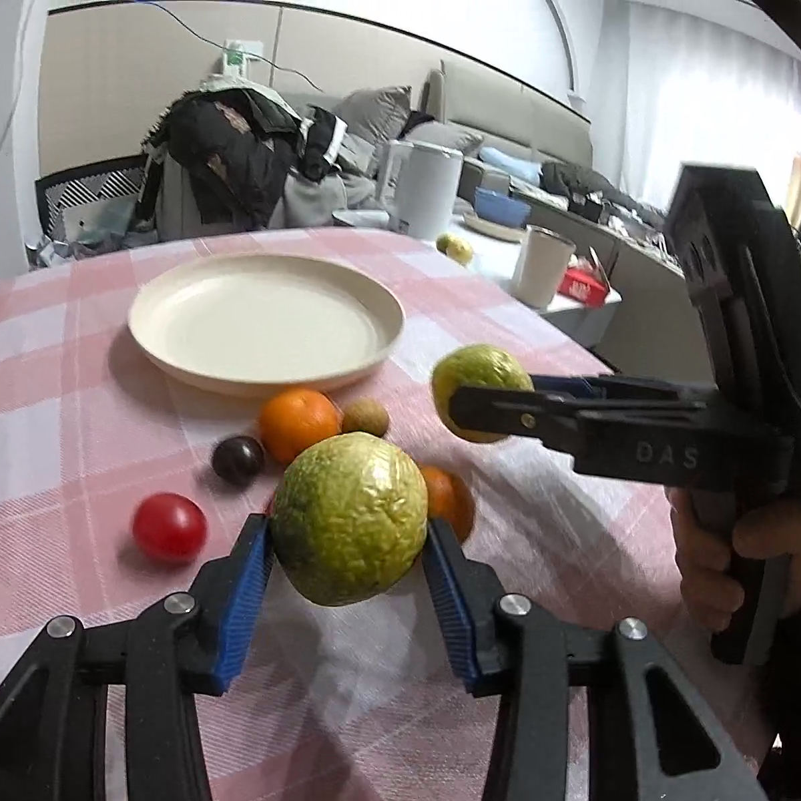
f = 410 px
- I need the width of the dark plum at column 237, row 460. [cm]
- Roughly 2.6 cm.
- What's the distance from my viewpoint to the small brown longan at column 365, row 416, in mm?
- Roughly 221 mm.
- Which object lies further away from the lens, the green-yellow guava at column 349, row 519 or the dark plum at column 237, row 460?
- The dark plum.
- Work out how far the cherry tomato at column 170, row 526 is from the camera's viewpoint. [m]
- Roughly 0.153 m.
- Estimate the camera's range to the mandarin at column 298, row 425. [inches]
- Roughly 8.0 in.
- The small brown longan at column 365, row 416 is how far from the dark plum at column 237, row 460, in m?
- Roughly 0.072 m.
